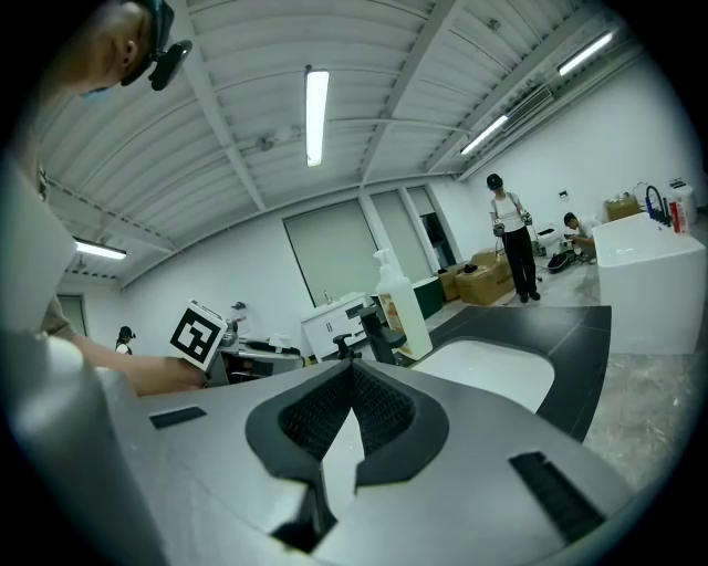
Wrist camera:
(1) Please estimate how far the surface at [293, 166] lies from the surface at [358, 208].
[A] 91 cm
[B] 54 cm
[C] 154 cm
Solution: C
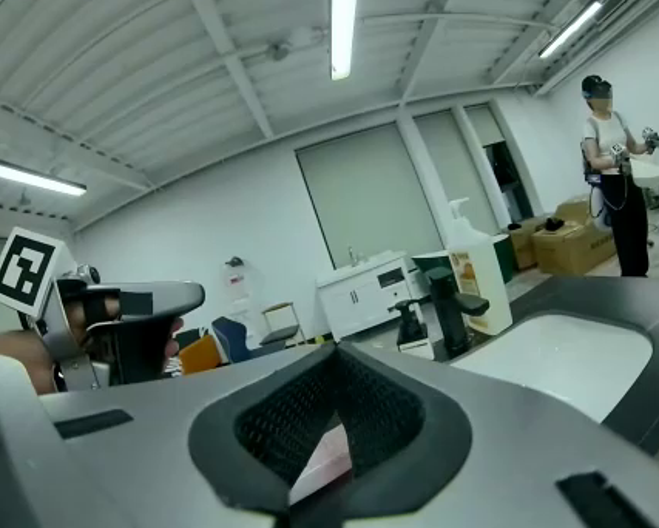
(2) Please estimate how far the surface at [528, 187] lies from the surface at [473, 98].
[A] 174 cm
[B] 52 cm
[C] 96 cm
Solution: A
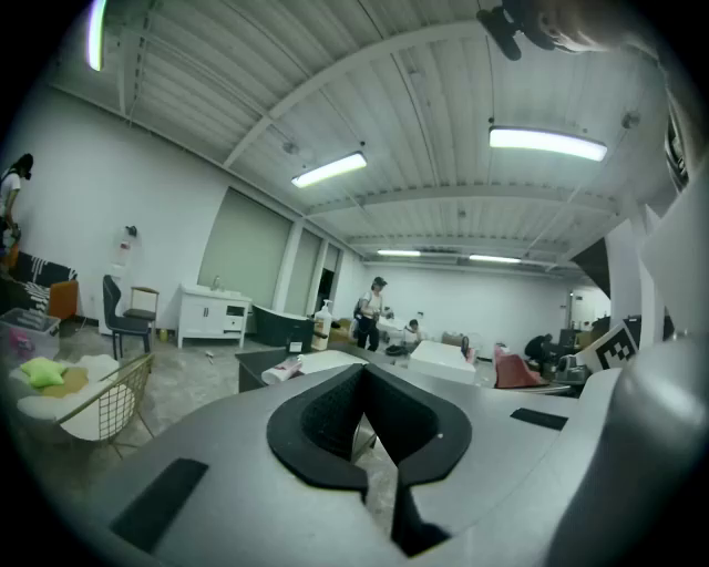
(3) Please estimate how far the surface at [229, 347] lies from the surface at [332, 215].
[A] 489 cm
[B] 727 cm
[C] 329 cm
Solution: C
